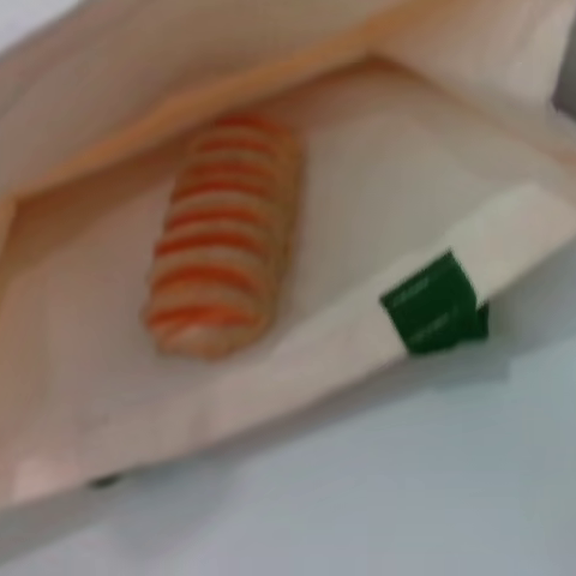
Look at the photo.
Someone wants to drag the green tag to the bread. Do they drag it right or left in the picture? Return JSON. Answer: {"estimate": "left"}
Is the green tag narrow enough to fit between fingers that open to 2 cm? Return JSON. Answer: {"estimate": false}
